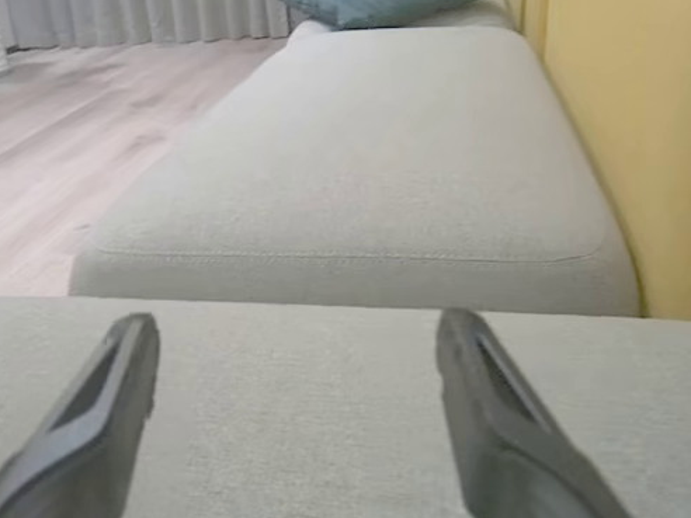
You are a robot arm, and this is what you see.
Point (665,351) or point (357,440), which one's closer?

That's point (357,440).

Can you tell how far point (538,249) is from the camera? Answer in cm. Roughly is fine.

Its depth is about 64 cm.

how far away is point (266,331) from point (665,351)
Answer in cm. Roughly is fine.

Straight line: 24 cm.

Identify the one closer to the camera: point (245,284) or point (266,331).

It looks like point (266,331) is nearer.

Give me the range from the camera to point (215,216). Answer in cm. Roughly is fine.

Looks like 70 cm.

